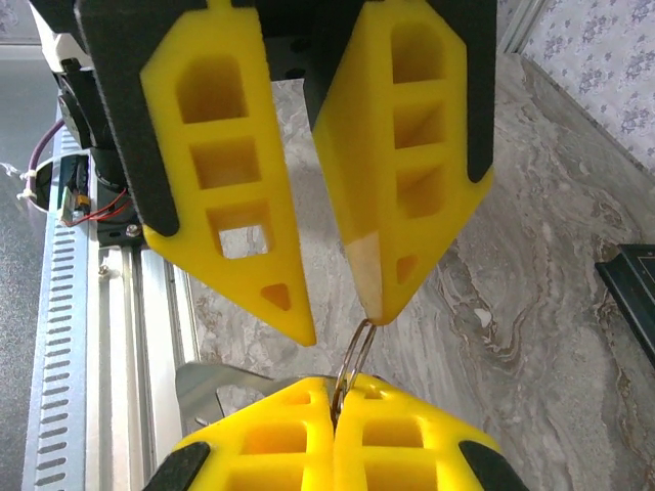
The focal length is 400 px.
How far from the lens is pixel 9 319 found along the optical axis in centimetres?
34.9

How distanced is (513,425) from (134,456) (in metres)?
0.323

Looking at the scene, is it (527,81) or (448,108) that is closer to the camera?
(448,108)

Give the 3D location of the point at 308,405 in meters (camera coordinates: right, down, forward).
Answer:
(-0.004, 0.031, 0.077)

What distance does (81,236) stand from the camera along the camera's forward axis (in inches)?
16.07

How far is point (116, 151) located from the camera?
0.395 m

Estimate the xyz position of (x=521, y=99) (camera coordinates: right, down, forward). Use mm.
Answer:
(348, -265, 717)

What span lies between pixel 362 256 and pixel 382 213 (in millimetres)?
16

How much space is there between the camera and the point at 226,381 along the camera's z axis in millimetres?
342

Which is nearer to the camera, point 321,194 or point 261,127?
point 261,127

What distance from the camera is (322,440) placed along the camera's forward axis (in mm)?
65

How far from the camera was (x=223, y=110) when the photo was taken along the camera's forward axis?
0.077m

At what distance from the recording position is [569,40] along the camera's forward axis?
0.758 meters

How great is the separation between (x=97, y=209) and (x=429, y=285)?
0.366m

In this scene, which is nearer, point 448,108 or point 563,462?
point 448,108

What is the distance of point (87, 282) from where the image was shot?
38.1 cm

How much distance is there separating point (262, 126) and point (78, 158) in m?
0.502
